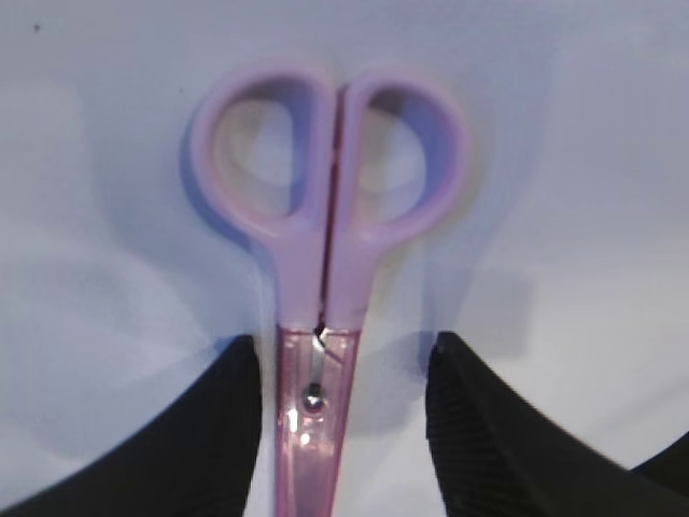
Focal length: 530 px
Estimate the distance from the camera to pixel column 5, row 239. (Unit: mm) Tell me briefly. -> Roughly 106 mm from the viewpoint.
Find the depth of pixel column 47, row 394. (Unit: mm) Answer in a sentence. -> It's roughly 119 mm from the lens.
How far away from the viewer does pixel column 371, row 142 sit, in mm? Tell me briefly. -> Maybe 106 mm.
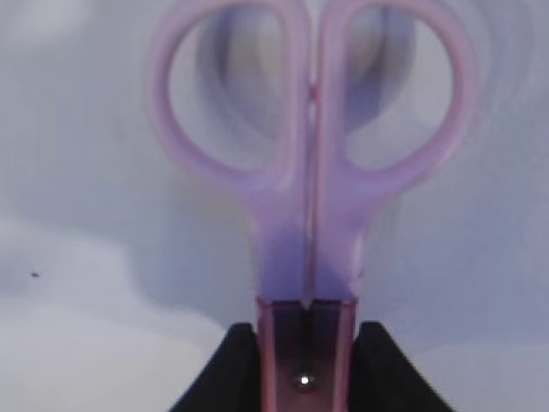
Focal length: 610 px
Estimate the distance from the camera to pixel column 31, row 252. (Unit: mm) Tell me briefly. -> Roughly 125 mm from the viewpoint.
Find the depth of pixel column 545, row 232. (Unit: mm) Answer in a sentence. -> It's roughly 123 mm from the lens.
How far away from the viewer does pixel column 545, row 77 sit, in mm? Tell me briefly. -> Maybe 109 mm.
